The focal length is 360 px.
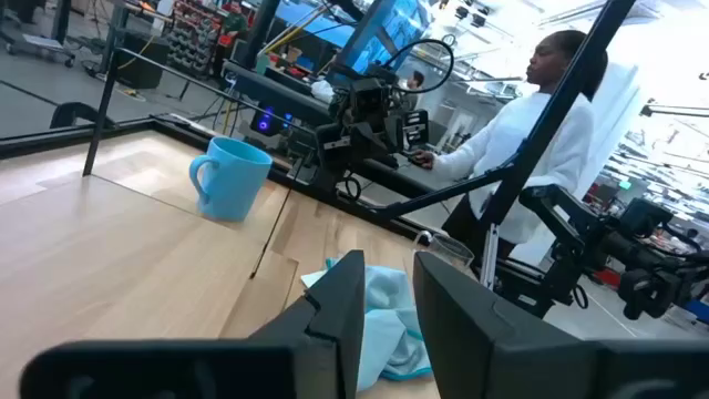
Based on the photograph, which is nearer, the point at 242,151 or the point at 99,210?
the point at 99,210

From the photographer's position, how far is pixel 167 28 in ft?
10.410

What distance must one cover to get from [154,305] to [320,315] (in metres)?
0.252

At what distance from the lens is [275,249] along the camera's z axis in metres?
0.393

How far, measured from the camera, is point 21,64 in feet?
7.526

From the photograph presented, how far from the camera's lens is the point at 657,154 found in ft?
9.965

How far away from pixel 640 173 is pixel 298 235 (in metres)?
3.685

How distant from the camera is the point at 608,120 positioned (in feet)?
9.381

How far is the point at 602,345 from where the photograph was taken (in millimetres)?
35

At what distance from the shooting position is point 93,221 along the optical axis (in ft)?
1.040

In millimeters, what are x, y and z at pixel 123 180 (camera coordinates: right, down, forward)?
(-250, -25, 380)

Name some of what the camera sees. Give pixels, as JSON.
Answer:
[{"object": "person", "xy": [532, 122]}]

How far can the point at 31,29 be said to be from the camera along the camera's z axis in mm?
2867

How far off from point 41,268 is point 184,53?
353.9 centimetres

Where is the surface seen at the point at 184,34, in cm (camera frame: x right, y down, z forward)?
(-154.4, -150.6, 317.2)

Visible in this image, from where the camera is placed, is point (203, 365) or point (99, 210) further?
point (99, 210)

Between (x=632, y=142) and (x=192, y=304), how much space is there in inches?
151.85

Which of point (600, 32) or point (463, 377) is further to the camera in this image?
point (600, 32)
